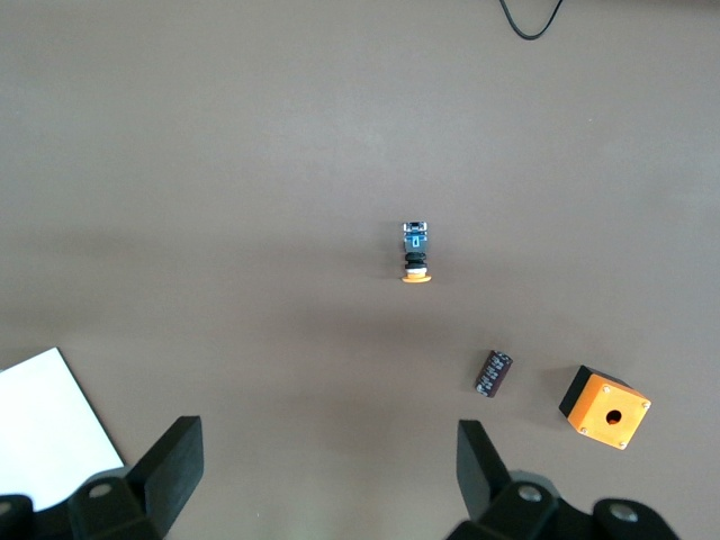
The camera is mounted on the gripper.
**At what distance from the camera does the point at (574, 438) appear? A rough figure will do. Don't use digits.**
sixty-five centimetres

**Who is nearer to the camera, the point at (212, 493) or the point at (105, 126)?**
the point at (105, 126)

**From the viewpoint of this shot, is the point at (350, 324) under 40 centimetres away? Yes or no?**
no

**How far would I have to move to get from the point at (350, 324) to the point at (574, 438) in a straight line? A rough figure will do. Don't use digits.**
thirty-eight centimetres

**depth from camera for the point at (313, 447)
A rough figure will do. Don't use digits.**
sixty-six centimetres

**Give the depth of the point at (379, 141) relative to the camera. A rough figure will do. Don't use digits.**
fifty-eight centimetres

